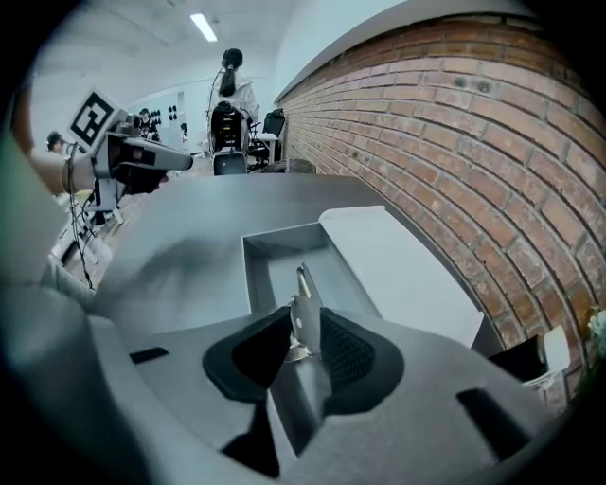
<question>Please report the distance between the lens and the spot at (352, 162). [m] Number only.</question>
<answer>0.65</answer>
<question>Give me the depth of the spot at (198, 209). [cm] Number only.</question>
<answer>31</answer>
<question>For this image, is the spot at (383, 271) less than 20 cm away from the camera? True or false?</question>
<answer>True.</answer>
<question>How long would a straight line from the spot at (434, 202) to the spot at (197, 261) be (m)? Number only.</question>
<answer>0.58</answer>
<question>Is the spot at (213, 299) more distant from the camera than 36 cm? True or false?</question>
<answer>False.</answer>
